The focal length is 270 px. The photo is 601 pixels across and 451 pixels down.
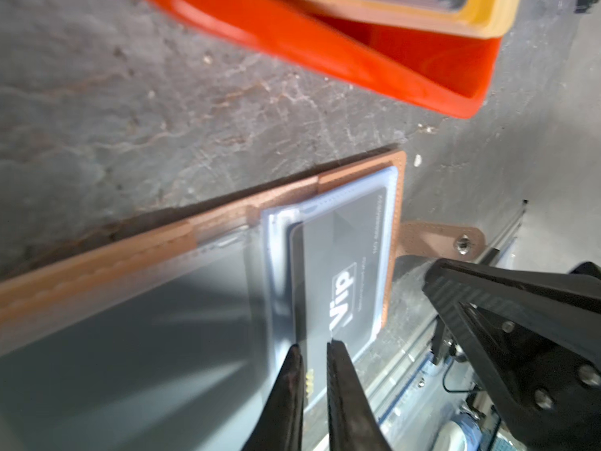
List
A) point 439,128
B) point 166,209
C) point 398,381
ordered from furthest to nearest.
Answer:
point 398,381 → point 439,128 → point 166,209

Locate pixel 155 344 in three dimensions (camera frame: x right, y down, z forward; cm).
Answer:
(-3.4, 2.6, 6.8)

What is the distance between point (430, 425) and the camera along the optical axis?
44.0cm

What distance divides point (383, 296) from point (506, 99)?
0.211m

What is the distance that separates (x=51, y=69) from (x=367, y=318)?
5.52 inches

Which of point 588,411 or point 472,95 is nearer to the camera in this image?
point 472,95

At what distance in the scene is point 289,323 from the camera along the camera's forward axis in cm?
9.9

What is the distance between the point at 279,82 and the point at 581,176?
62.9cm

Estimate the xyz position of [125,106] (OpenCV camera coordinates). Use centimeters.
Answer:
(-3.5, -2.3, 5.5)

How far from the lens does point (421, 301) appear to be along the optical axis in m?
0.228

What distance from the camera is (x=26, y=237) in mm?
53

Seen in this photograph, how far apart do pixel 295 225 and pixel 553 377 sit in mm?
127

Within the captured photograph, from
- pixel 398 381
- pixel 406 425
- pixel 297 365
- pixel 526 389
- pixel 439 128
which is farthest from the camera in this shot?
pixel 406 425

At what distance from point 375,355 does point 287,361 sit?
0.417ft

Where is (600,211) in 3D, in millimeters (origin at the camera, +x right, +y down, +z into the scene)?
(529, -22, 438)

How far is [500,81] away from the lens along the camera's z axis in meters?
0.200

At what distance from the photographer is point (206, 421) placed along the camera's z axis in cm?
8.9

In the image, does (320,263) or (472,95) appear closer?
(472,95)

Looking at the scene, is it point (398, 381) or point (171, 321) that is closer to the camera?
point (171, 321)

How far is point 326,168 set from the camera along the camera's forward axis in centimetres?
9.9

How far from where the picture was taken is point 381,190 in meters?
0.113

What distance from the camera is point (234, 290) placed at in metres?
0.080

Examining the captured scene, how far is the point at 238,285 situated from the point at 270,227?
1.8cm
